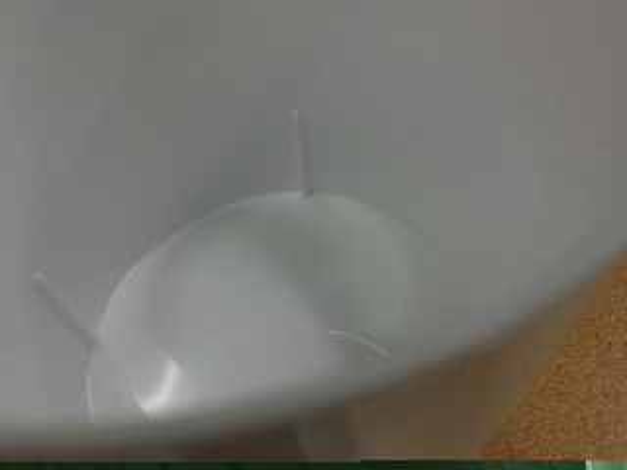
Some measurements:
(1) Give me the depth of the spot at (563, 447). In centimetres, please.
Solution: 34.0 cm or so.
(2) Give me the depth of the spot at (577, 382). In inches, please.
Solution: Depth: 14.5 in.
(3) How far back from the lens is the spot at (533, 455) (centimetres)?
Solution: That's 33.7 cm.
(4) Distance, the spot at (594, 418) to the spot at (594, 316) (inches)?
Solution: ~2.9 in
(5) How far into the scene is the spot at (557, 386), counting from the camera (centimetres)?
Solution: Around 36.6 cm.
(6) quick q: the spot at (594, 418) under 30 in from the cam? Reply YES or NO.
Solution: YES
